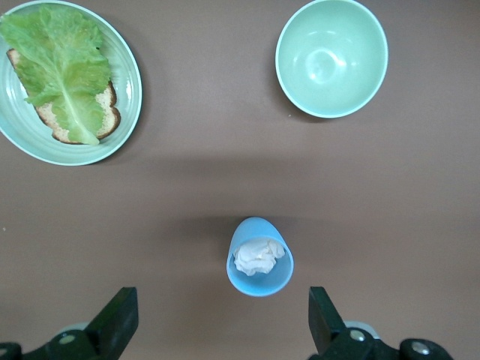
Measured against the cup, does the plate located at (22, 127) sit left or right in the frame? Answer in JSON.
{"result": "left"}
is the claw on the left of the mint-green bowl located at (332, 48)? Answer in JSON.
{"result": true}
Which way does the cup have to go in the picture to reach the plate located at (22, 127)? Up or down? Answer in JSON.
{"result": "up"}
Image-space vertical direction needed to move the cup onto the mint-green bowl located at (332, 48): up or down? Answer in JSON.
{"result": "up"}
